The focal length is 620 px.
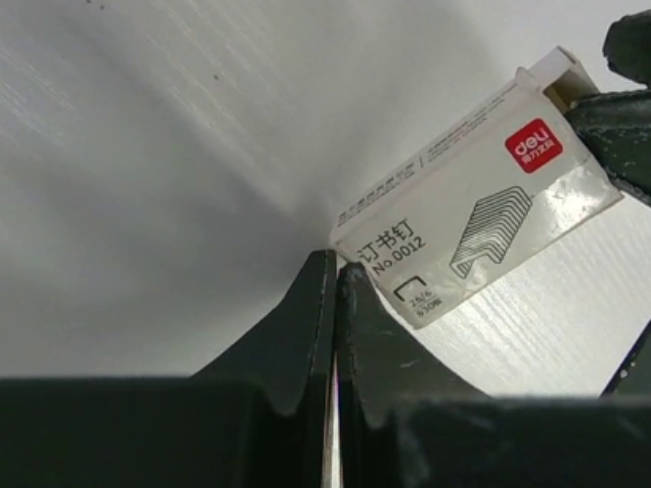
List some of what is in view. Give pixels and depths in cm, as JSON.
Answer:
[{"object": "small white staple box", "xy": [473, 209], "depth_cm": 12.7}]

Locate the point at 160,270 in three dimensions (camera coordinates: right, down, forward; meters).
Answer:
(-0.035, 0.006, 0.131)

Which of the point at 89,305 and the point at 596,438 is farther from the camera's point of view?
the point at 89,305

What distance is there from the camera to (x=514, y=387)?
20.7 centimetres

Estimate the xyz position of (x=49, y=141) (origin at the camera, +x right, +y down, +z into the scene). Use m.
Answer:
(-0.051, -0.019, 0.113)

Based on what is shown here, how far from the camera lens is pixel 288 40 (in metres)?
0.131

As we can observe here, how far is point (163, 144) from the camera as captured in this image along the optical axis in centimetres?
12.4

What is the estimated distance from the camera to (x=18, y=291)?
11.8 centimetres

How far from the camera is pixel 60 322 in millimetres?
123

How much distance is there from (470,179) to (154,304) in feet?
0.233

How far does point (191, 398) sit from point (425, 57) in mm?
133

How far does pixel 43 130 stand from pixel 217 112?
0.111 ft

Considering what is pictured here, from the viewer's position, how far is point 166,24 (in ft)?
0.385

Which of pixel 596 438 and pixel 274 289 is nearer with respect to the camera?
pixel 596 438

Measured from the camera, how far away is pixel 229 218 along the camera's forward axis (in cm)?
13.6

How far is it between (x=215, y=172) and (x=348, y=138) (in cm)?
3.4

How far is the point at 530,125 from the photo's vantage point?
4.60 inches

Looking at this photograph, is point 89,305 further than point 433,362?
Yes
